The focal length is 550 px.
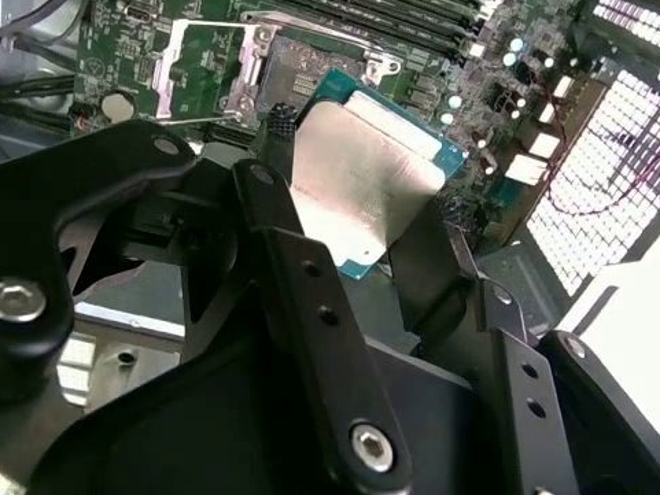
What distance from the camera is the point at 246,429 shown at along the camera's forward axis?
0.067 meters

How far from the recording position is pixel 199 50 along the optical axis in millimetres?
328

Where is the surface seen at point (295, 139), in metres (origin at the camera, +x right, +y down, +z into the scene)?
(-0.009, -0.028, 0.141)

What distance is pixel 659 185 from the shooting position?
0.253m

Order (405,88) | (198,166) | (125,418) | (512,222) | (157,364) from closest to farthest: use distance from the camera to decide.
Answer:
(125,418) → (198,166) → (405,88) → (512,222) → (157,364)

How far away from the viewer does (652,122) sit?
27.4 cm

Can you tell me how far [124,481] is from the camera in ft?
0.182

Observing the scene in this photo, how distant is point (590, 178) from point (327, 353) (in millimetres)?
286

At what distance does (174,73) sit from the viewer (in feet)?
1.100

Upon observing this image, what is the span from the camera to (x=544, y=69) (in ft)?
1.115

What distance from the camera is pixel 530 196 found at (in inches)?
14.41

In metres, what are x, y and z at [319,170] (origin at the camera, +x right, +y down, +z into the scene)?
(-0.003, -0.021, 0.145)

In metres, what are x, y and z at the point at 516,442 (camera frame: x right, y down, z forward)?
(0.026, 0.027, 0.078)

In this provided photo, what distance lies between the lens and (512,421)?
81 mm

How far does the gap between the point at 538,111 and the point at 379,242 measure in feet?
0.792

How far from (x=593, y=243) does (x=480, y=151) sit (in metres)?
0.108

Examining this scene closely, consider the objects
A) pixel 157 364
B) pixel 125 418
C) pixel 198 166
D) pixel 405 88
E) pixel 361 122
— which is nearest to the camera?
pixel 125 418

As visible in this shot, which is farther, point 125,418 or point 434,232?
point 434,232

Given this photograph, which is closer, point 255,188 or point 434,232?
point 255,188

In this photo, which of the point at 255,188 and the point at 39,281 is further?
the point at 255,188

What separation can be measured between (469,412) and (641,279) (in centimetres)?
21.2

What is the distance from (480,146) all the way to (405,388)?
0.303 m

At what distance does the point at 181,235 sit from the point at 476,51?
264mm
